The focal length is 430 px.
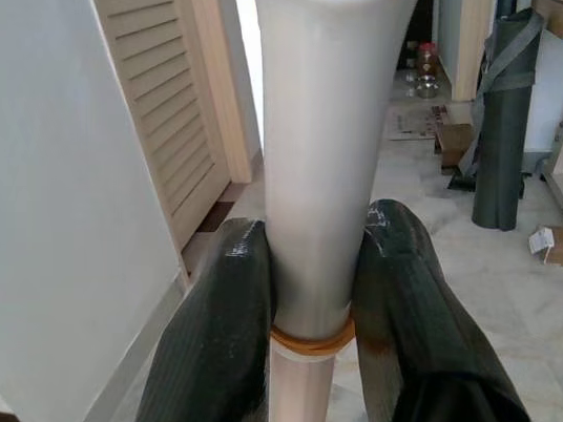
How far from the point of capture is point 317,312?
0.300 feet

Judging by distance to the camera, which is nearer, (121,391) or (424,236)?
(424,236)

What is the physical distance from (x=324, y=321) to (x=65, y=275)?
2.803ft

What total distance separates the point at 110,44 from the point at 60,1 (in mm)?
140

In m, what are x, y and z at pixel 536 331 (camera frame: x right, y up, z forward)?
(0.606, -0.286, 1.010)

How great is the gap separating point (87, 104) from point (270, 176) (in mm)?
924

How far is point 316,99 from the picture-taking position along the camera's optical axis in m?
0.065

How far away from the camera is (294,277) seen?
8.6 cm

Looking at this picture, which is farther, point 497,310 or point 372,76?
point 497,310

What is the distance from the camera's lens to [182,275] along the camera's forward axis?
126.2 cm

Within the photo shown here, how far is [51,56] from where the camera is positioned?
31.53 inches

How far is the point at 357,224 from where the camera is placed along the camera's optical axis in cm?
8.0

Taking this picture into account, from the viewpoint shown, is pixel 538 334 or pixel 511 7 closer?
pixel 538 334

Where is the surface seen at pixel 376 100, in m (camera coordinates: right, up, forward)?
(0.015, 0.018, 0.069)

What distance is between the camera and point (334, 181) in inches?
2.89

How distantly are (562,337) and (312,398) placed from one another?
1.101 meters

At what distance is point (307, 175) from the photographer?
73 millimetres

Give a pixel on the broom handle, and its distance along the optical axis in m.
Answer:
(318, 152), 0.071 m
